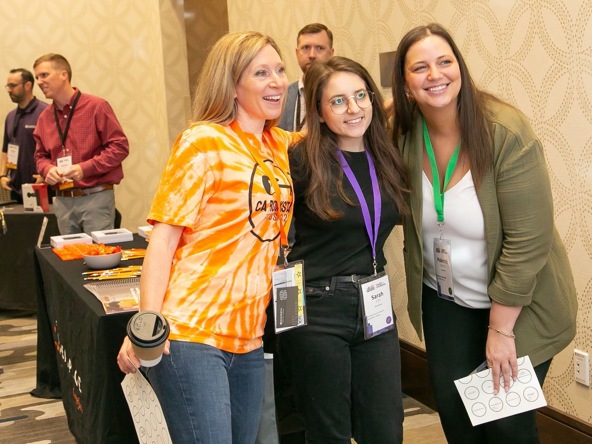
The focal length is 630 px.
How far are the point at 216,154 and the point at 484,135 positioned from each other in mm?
747

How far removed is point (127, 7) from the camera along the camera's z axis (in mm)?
6864

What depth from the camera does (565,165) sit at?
238 cm

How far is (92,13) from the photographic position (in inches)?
267

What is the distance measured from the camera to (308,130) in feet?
6.22

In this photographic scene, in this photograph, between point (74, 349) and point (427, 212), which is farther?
point (74, 349)

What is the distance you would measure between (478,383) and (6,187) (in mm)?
5457

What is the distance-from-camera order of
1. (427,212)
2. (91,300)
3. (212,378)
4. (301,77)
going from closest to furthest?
1. (212,378)
2. (427,212)
3. (91,300)
4. (301,77)

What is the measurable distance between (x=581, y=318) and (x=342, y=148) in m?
1.21

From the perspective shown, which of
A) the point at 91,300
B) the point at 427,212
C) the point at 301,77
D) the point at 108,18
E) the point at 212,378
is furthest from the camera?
the point at 108,18

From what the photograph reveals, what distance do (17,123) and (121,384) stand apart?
4950 millimetres

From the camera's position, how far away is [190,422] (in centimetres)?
148

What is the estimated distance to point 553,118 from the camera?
2.41 meters

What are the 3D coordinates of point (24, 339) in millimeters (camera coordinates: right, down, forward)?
(-2061, 891, 4799)

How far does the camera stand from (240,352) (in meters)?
1.59

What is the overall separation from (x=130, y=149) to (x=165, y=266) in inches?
223

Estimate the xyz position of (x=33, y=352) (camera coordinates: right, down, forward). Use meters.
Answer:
(-1.88, 0.93, 4.51)

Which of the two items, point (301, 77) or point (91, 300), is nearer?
point (91, 300)

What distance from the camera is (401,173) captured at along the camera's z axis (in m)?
1.92

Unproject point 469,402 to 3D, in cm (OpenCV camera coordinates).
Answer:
(50, 52, 182)

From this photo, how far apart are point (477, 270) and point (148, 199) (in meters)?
5.49

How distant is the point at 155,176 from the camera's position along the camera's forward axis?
6.93 m

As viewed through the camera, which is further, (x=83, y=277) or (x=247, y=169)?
(x=83, y=277)
